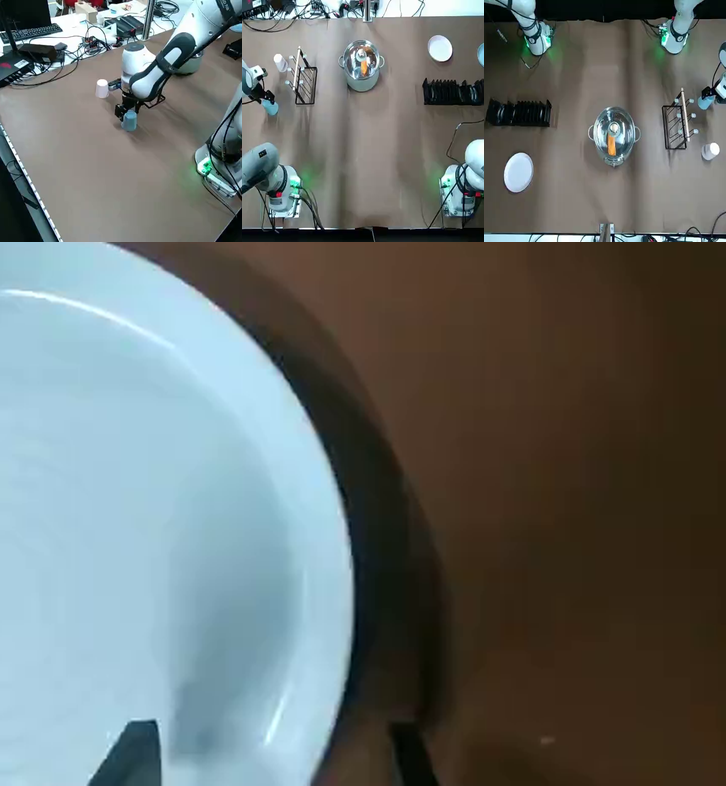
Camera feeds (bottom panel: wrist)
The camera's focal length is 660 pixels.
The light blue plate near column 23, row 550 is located 7.8 cm from the end effector's fingertips.
